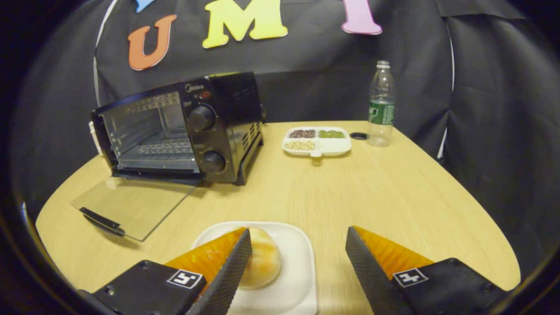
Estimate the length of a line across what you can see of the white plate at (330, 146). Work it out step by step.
Real size ≈ 16.0 cm
Edge pixels: (282, 141), (351, 141)
Apparent size = 351 − 282 = 69 px
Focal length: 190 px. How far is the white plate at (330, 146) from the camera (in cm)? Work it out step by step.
Depth = focal length × real size / apparent size = 190 × 16.0 / 69 = 44.1 cm
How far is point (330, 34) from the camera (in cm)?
57.2
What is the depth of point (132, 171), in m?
0.304
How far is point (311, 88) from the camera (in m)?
0.686
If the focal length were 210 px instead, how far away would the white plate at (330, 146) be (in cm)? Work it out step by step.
Depth = focal length × real size / apparent size = 210 × 16.0 / 69 = 48.7 cm
